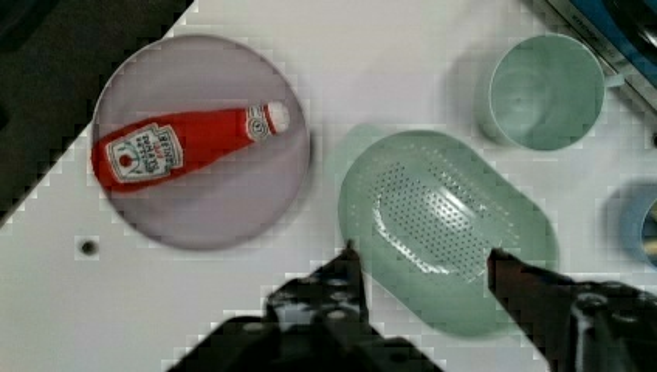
Question: Checking: how far is point (434, 192) from my camera right now? Measure in millimetres. Roughly is fine. Write numbers in words.
Answer: Five hundred fifty-five millimetres.

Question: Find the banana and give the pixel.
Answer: Not in this picture.

Question: How far back from the lens is point (151, 171)? Measure in millimetres. Roughly is fine. Write numbers in words.
Answer: Five hundred seventeen millimetres.

Question: Find the strainer and give the pixel.
Answer: (448, 225)

